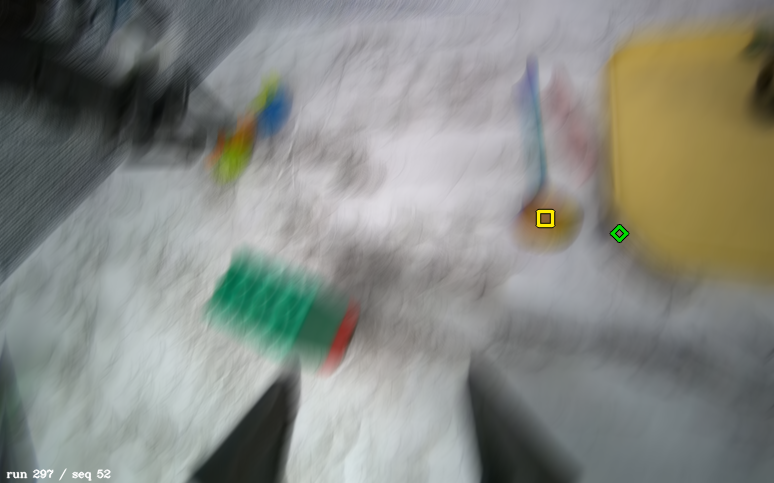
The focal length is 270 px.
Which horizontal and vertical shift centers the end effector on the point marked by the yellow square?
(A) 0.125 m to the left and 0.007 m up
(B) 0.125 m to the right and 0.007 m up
(B) 0.125 m to the right and 0.007 m up
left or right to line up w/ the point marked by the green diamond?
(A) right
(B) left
(A) right
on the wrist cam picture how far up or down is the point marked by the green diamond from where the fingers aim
0.007 m up
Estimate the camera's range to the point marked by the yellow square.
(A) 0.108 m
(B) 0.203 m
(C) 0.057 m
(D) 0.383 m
(B) 0.203 m
